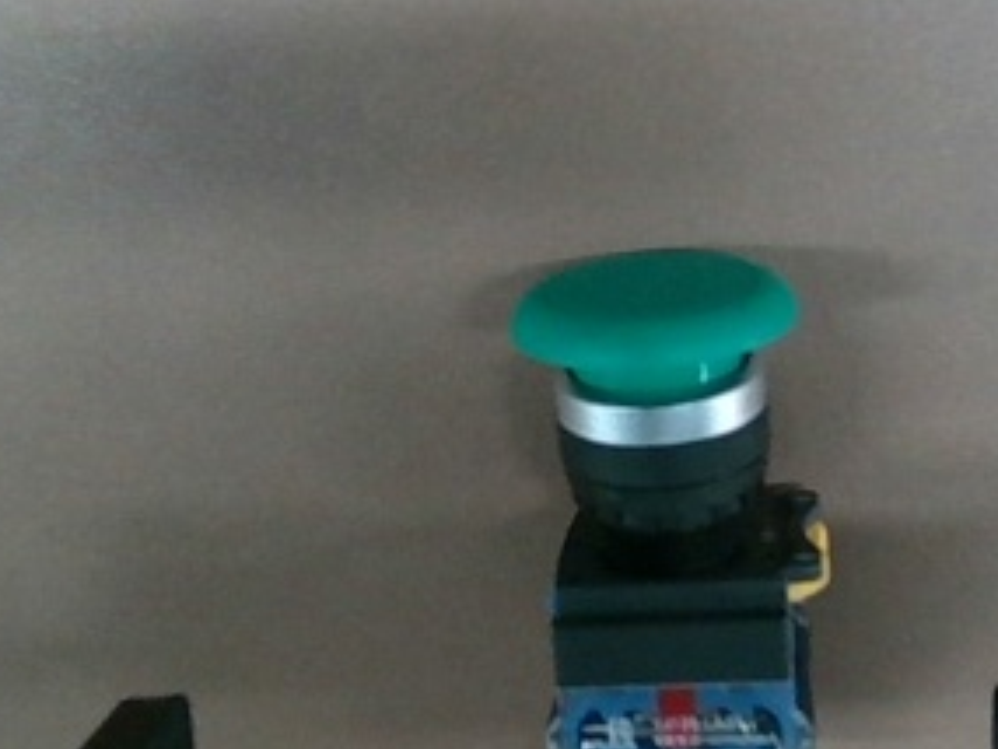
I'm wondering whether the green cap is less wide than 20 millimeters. no
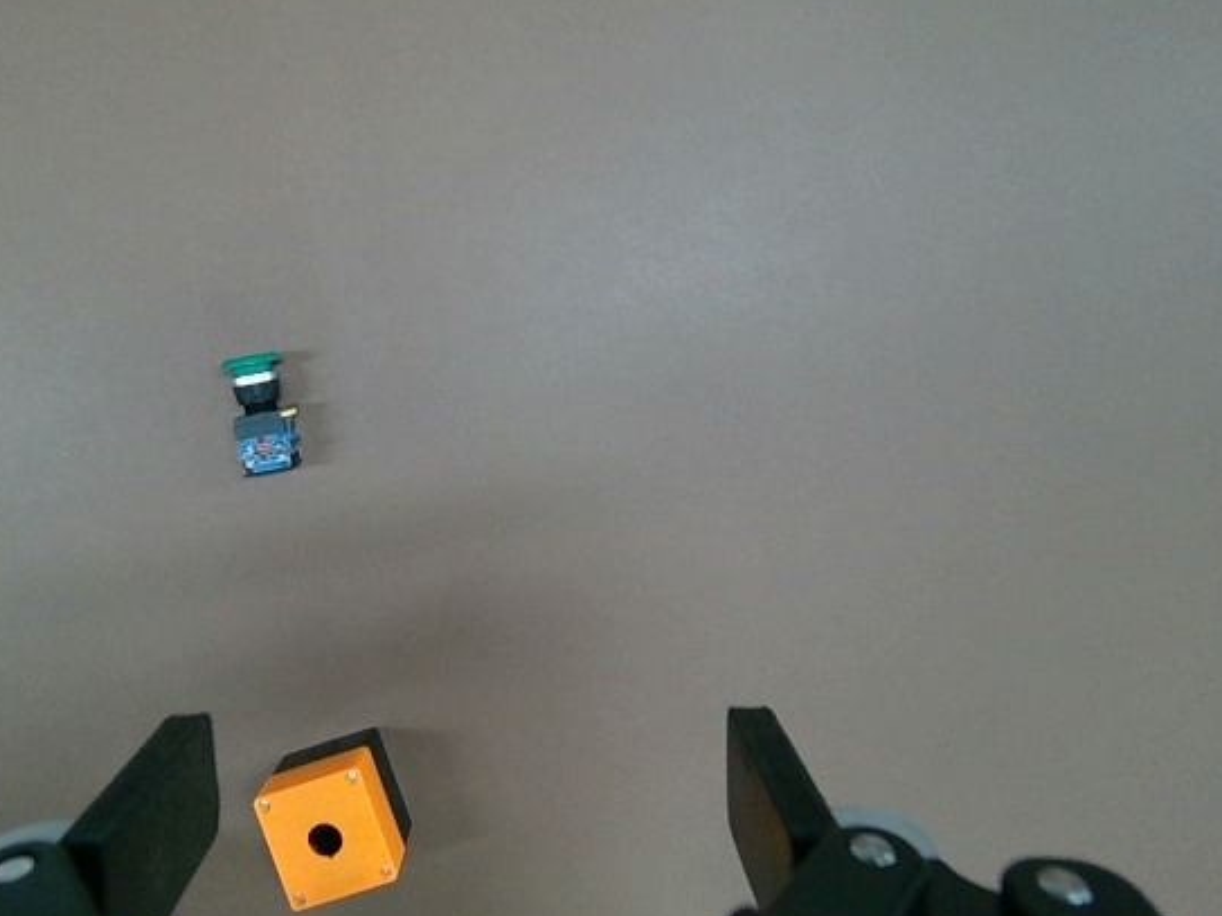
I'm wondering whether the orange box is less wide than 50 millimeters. no
